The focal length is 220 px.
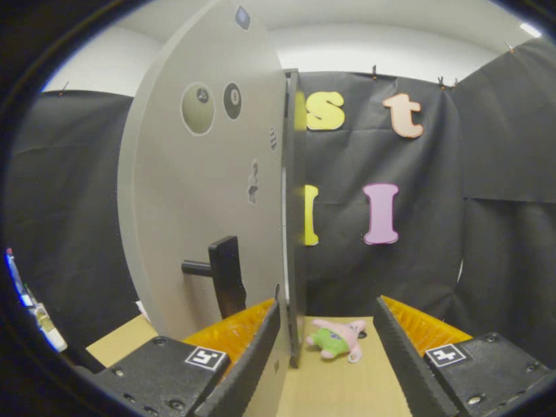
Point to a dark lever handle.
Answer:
(222, 274)

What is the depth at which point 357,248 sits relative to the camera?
91.6 centimetres

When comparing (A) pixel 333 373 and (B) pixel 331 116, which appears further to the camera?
(B) pixel 331 116

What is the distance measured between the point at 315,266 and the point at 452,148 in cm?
93.2

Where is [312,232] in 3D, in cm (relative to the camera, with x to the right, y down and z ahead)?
(15.2, 12.4, 96.1)

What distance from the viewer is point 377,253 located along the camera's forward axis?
0.90 metres

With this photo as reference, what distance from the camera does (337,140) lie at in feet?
2.98

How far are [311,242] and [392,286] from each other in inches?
18.65

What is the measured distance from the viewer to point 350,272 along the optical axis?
0.93 m

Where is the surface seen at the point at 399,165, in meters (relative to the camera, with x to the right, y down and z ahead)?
(0.521, -0.229, 0.841)

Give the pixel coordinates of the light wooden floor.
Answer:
(339,401)

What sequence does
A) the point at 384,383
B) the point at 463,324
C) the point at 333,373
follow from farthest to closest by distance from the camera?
1. the point at 463,324
2. the point at 333,373
3. the point at 384,383

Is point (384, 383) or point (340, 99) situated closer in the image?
point (384, 383)

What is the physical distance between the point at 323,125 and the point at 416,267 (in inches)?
34.80

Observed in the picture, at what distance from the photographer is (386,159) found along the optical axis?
85.5 cm

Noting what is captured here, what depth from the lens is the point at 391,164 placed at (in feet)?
2.79

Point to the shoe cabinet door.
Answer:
(198, 194)

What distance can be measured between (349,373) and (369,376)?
0.06 metres

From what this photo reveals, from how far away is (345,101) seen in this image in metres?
0.89

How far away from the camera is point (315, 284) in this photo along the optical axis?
0.97 meters
